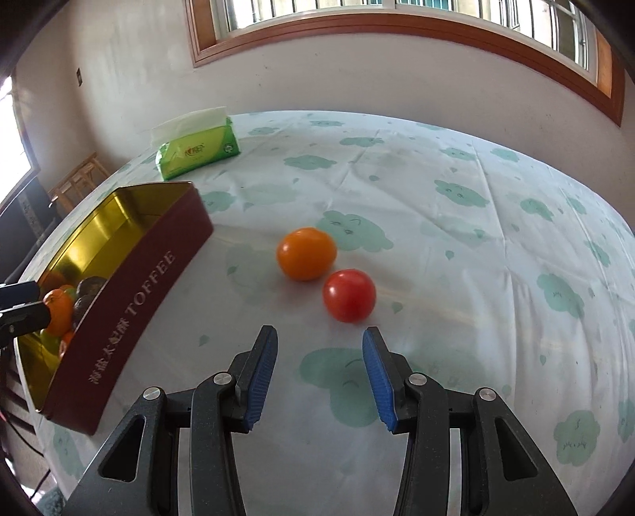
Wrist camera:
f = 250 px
[request] How wide is the red tomato located at (349, 294) from the gripper's point of view? Report lengths in millimetres. A rough figure will do.
[reply] 30
[request] Distance from the red tomato located at (349, 294) to the green tissue pack located at (197, 138)? Report lengths in millimetres. A rough figure will do.
[reply] 331
[request] Is the orange tomato located at (307, 251) small enough across to fit a 55 mm opening? (yes/no)
[reply] yes
